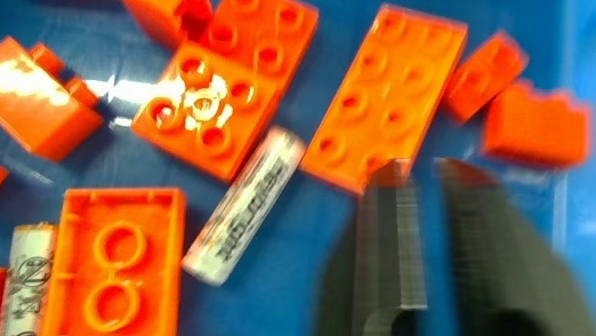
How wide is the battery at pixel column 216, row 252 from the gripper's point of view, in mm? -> 13 millimeters
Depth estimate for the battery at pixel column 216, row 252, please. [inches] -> 4.9 inches
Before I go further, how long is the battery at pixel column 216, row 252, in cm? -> 5.0 centimeters
